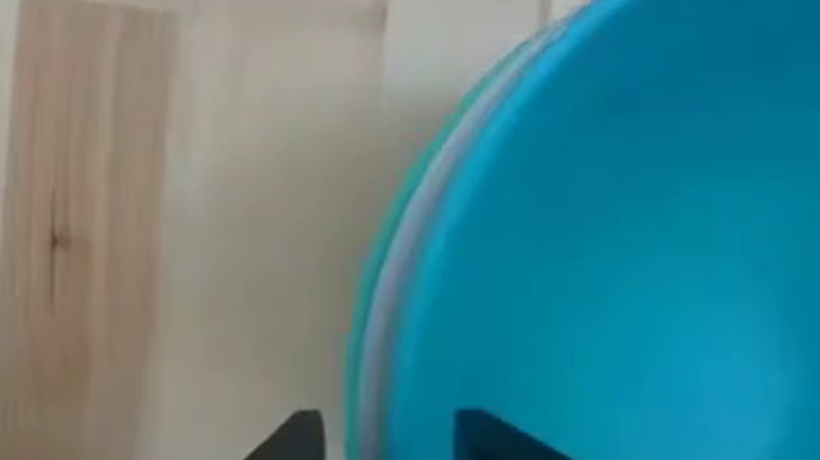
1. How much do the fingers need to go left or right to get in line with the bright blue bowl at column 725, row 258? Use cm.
Right 7.8 cm.
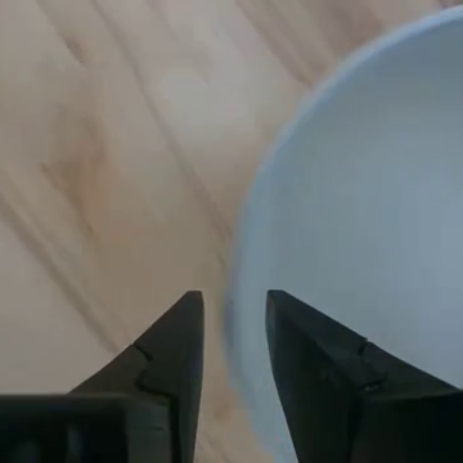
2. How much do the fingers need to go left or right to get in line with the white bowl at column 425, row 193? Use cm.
Right 8.2 cm.
